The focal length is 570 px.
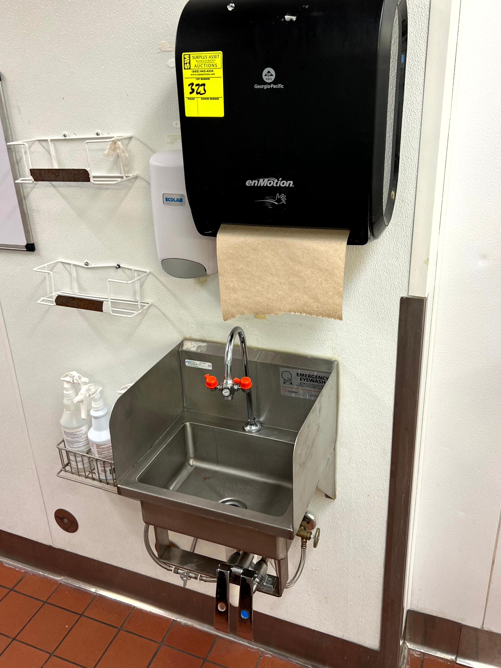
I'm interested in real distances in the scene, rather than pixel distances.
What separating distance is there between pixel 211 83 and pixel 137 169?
42 centimetres

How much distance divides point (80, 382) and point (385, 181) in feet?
3.50

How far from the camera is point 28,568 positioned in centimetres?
216

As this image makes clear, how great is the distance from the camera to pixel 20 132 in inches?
58.2

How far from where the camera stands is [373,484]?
148 centimetres

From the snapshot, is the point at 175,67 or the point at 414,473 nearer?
the point at 175,67

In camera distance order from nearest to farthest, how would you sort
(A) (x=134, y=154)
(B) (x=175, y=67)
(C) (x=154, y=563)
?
(B) (x=175, y=67) → (A) (x=134, y=154) → (C) (x=154, y=563)

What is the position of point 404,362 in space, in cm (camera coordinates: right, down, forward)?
(35, 6, 131)

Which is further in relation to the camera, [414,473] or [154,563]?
[154,563]

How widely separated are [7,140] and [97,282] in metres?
0.44

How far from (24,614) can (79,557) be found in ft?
0.81

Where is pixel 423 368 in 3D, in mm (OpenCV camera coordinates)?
(405, 80, 1346)

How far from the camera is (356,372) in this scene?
1.38 meters

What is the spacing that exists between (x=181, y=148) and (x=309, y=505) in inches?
39.5

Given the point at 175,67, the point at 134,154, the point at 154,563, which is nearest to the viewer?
the point at 175,67

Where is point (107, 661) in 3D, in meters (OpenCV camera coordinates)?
(-0.45, 1.02, 1.80)

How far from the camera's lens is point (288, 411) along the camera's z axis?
1.47m

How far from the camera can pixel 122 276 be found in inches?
60.5

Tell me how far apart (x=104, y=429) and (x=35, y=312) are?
1.37 feet

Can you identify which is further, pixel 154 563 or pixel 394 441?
pixel 154 563

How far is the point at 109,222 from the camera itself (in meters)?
1.49

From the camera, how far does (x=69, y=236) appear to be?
1551mm

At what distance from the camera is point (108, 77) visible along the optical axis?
1326 millimetres
